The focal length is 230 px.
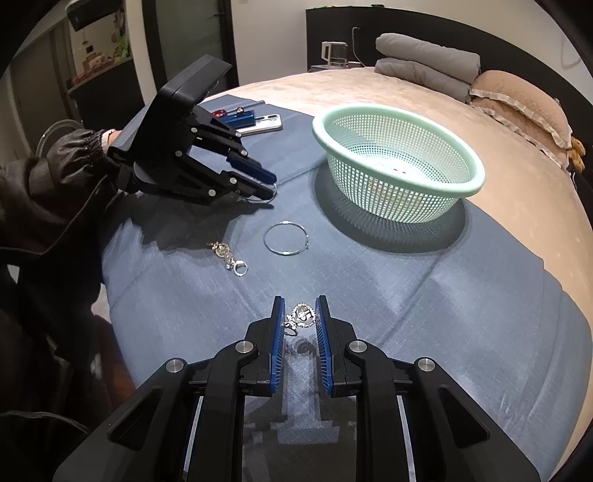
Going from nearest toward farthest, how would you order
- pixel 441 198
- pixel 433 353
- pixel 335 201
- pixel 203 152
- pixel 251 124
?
pixel 433 353 → pixel 441 198 → pixel 335 201 → pixel 203 152 → pixel 251 124

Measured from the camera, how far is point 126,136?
0.143m

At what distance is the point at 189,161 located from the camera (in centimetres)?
18.0

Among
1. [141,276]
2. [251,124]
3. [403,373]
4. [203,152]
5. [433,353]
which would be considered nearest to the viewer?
[403,373]

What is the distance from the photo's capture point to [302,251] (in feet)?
0.696

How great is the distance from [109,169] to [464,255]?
14.90 inches

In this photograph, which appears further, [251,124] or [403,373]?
[251,124]

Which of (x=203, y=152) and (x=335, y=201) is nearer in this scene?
(x=335, y=201)

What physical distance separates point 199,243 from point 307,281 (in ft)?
0.386

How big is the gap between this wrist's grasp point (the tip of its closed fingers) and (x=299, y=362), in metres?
0.050

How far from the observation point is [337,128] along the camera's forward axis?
0.264 meters

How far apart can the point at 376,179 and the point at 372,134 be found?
16.2cm

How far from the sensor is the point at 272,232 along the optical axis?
0.748 feet

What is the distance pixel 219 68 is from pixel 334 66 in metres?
1.745

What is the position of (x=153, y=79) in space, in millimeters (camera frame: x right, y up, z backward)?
(-982, 1161, -1023)

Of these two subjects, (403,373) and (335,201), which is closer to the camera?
(403,373)

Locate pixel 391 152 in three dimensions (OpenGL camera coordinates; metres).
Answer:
(0.147, 0.144, -0.308)

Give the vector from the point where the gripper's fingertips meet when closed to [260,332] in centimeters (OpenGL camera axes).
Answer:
(-1.6, 0.1, 4.0)

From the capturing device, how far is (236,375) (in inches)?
2.49

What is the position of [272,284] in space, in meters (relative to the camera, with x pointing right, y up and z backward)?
(-0.020, -0.031, -0.191)

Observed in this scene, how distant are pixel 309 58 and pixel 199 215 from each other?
2.319m

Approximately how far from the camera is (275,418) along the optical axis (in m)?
0.123

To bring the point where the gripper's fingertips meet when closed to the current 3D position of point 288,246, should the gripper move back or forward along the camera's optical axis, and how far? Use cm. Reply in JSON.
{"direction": "forward", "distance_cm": 8.7}

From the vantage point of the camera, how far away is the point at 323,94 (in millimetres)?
554

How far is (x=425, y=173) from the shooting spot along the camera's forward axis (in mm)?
284

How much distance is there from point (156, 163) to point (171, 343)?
0.156m

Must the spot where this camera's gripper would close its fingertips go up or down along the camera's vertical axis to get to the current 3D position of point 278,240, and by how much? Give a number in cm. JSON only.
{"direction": "up", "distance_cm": 4.3}
